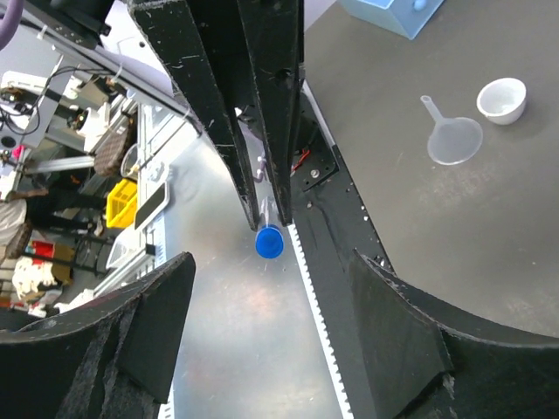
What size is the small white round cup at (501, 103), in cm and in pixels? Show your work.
Physical size ≈ 4.8 cm
Edge pixels: (501, 78), (501, 124)
Size in the image = 124 - 78 = 46 px
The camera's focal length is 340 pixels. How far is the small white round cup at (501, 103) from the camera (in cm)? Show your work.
Distance from the camera = focal length · physical size / size in the image = 340 · 4.8 / 46 = 35.5 cm
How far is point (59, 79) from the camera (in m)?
0.714
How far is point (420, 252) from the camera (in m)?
0.408
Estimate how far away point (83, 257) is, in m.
3.302
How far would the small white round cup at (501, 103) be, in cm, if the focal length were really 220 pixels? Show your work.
Distance from the camera = focal length · physical size / size in the image = 220 · 4.8 / 46 = 23.0 cm
